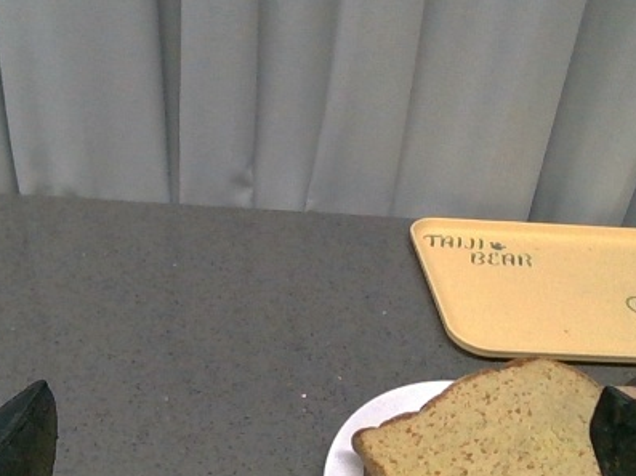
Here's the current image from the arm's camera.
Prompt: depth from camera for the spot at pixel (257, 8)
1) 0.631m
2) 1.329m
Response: 1

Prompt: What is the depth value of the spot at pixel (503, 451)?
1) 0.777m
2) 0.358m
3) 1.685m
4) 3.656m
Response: 2

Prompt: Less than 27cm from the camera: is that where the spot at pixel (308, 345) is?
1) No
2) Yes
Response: 1

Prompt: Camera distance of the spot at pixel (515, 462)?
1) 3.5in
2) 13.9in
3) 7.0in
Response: 2

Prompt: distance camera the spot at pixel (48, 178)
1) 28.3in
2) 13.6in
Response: 1

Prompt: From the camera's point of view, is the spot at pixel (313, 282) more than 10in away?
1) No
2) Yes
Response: 2

